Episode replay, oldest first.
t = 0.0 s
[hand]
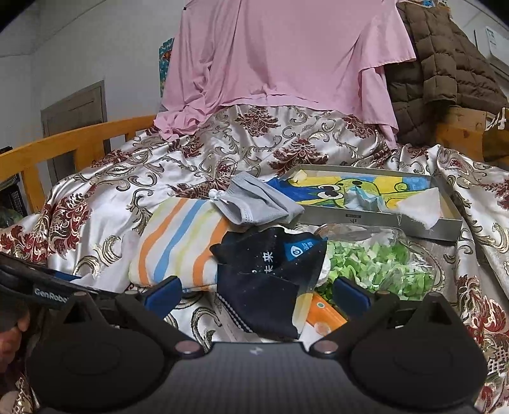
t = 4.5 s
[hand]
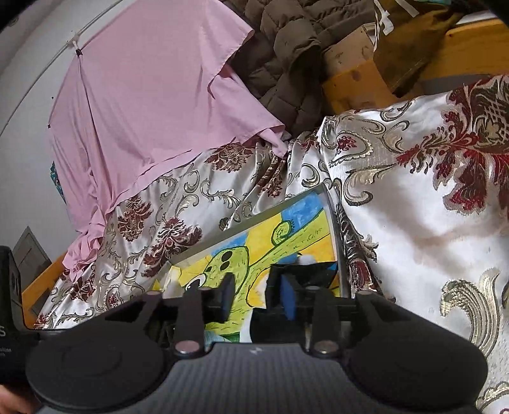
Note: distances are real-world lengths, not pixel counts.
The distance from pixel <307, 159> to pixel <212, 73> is 18.3 inches.
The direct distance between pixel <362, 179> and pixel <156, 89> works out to 39.7 inches.
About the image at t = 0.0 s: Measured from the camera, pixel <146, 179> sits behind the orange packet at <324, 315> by 9.9 inches.
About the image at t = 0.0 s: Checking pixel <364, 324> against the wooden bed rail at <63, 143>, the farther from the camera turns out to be the wooden bed rail at <63, 143>.
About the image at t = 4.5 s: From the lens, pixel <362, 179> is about 8.3 inches away.
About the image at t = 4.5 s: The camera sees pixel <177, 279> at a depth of 17.7 inches.
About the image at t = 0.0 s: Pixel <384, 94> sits 27.5 inches from the camera.
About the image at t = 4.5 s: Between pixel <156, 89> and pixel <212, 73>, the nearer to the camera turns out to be pixel <212, 73>.
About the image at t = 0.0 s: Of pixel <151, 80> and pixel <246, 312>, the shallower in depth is pixel <246, 312>.
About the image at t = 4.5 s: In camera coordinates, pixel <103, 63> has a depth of 31.3 inches.
